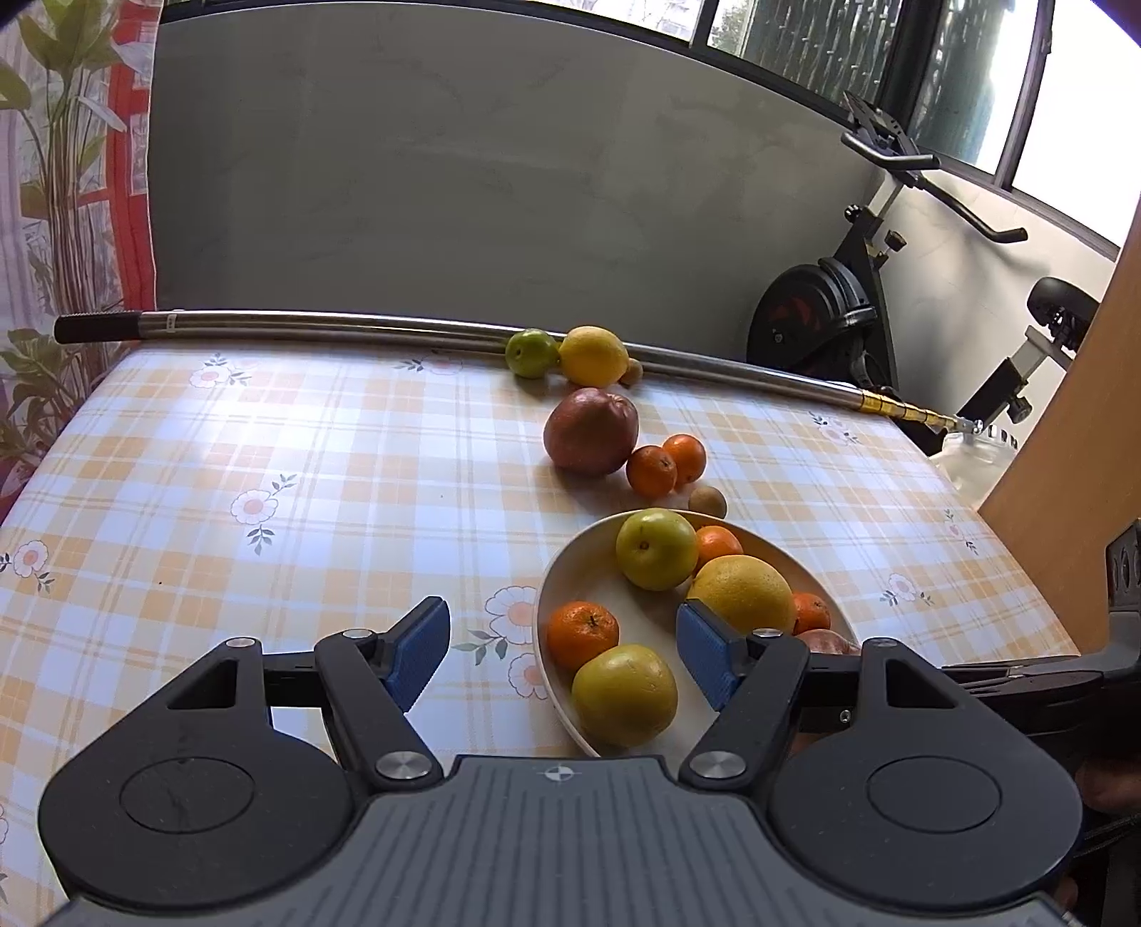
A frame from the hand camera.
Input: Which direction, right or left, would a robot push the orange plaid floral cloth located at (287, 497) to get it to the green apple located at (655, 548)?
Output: right
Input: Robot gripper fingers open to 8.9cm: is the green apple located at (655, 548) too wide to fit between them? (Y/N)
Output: N
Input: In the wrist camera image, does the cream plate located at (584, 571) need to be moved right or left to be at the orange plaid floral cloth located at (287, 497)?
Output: left
